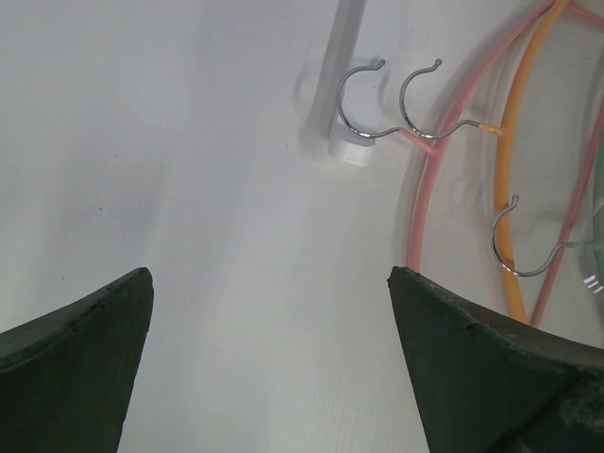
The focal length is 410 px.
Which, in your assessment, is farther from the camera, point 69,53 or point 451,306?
point 69,53

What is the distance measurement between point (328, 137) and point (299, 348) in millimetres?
151

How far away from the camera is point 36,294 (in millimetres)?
261

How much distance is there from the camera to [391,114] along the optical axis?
30.4cm

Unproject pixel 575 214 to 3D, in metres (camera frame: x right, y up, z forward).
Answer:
(0.201, 0.009, 0.312)

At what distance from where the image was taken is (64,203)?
0.887 feet

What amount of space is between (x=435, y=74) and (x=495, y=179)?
0.091 meters

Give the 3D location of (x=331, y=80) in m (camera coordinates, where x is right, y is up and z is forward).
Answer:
(0.021, 0.108, 0.303)

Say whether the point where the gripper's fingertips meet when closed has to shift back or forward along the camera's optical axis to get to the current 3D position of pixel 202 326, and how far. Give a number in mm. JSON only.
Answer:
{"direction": "forward", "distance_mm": 122}

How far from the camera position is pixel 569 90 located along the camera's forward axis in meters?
0.324

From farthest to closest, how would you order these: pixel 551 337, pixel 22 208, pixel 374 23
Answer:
pixel 374 23 → pixel 22 208 → pixel 551 337

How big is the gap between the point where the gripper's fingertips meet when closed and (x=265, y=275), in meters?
0.133

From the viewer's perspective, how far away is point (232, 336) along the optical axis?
27.3 cm

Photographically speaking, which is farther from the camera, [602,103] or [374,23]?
[602,103]

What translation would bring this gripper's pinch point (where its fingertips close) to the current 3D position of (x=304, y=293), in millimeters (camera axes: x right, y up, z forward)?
(13, -28, 133)

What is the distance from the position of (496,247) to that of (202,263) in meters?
0.209

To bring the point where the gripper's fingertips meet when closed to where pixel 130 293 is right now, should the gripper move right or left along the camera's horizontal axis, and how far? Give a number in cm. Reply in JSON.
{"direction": "left", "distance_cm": 4.2}

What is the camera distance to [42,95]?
27.8cm

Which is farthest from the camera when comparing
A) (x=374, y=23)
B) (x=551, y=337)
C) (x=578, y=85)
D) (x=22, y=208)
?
(x=578, y=85)

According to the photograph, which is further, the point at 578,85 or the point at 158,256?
the point at 578,85

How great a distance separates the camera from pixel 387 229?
294 mm

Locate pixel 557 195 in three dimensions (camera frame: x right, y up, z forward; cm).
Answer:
(18.9, 2.3, 31.2)

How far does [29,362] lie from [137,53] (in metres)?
0.275

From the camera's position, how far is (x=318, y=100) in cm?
30.0

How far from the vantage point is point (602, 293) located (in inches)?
12.07

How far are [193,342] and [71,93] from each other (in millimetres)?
197

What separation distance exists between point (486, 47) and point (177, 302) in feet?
0.983
